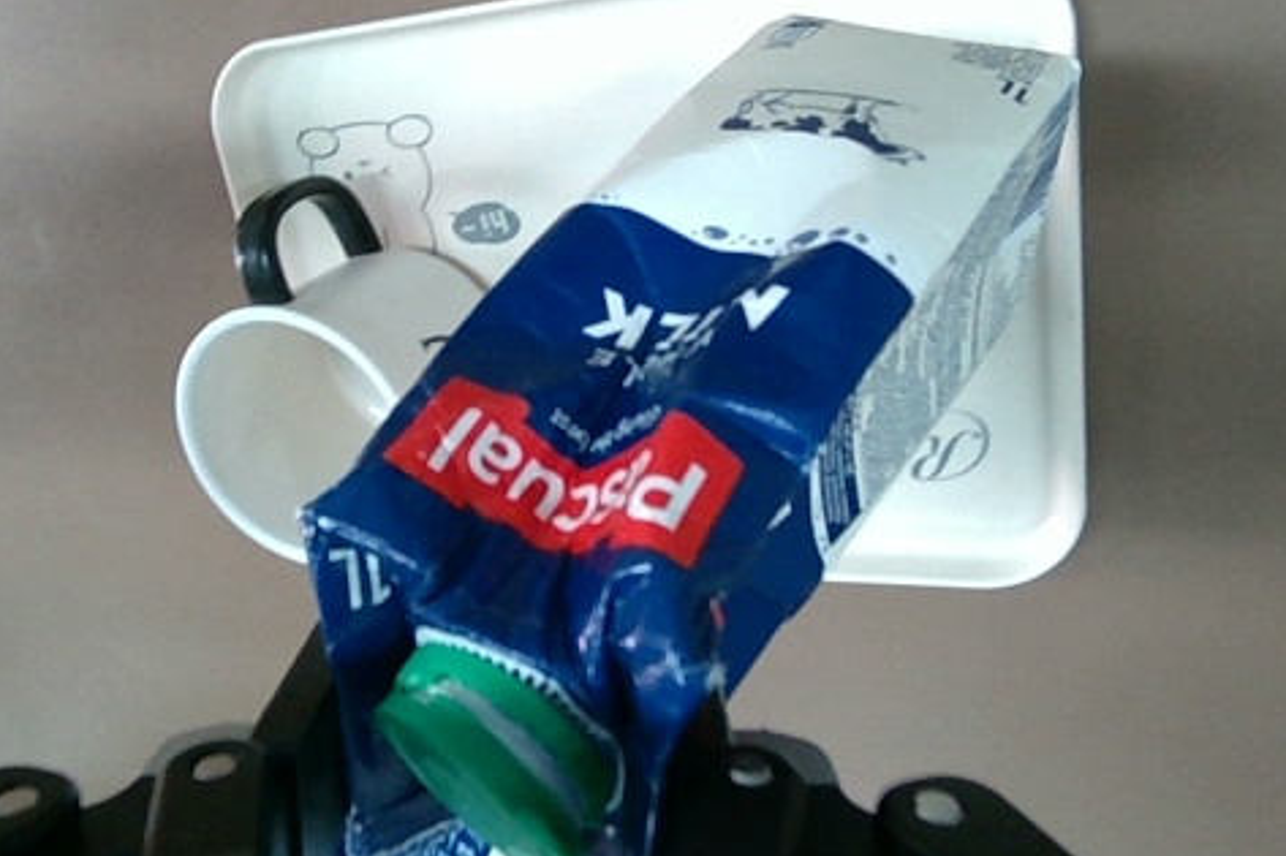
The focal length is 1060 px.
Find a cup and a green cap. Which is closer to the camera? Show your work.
Cup: pixel (297, 373), depth ≈ 38.3 cm
Green cap: pixel (490, 745), depth ≈ 11.6 cm
Comparison: 11.6 < 38.3
Closer to the camera: green cap
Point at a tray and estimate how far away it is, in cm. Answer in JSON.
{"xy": [474, 120], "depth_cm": 38.5}
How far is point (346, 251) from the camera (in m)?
0.402
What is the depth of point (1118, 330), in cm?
33.2
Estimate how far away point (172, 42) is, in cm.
42.1
